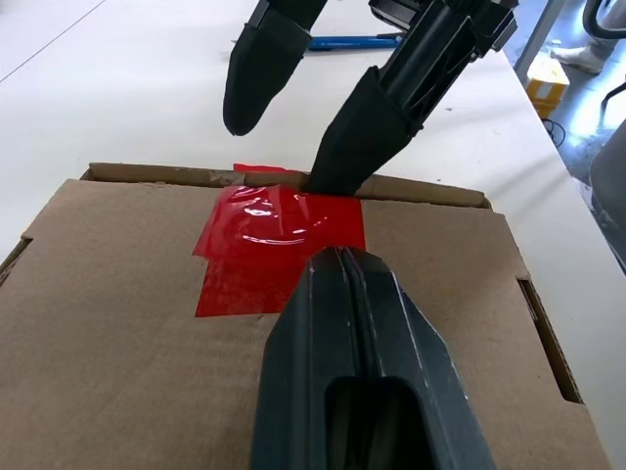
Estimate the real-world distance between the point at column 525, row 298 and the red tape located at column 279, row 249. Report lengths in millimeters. approximately 69mm
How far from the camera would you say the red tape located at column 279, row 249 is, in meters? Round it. approximately 0.11m
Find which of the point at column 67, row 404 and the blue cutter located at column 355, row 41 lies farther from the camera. the blue cutter located at column 355, row 41
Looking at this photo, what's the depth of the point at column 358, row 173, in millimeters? approximately 122mm
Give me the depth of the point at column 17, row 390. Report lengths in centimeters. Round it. approximately 8cm
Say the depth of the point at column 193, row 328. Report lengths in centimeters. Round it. approximately 9cm
